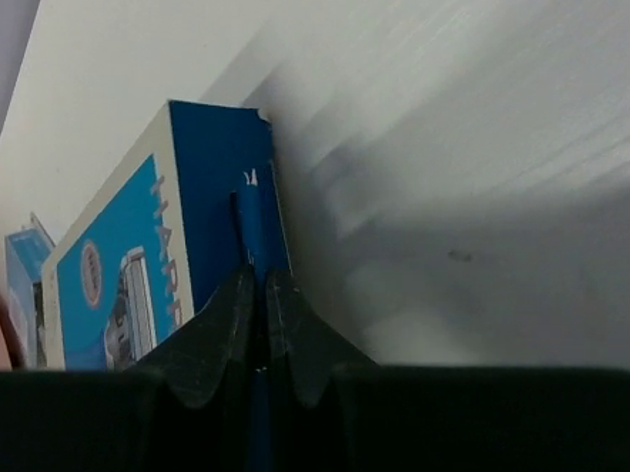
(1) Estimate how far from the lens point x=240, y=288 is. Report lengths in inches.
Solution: 4.8 in.
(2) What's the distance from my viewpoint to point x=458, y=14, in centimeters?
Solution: Around 12.6 cm.
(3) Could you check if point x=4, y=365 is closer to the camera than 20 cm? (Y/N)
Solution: N
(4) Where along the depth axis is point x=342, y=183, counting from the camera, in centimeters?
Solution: The depth is 16.3 cm.
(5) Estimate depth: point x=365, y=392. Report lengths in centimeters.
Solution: Close to 3.4 cm.
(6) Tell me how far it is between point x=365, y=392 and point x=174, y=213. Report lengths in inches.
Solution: About 5.1 in, straight-line.
